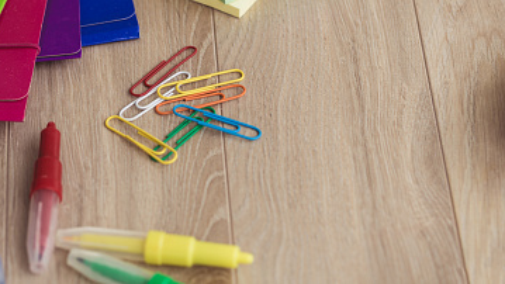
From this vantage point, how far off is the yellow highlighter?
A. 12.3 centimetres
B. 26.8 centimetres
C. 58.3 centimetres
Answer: C
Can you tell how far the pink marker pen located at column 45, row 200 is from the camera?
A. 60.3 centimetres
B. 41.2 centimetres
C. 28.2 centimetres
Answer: A
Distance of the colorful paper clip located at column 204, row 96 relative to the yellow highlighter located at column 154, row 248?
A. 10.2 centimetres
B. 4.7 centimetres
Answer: A
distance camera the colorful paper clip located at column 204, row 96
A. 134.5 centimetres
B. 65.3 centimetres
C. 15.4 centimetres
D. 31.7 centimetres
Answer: B
